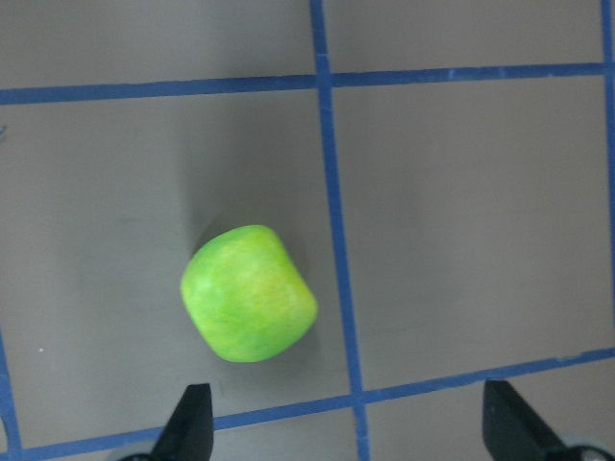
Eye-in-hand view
Must the end effector translate rightward to align with the lime green apple at (251,304)? no
how much up/down does the arm need to go, in the tool frame, to face the lime green apple at (251,304) straight on
(in millimetres) About 7 mm up.
In the direction the gripper is pointing, how far off is the lime green apple at (251,304)? (in millimetres) The lime green apple at (251,304): 87 mm.
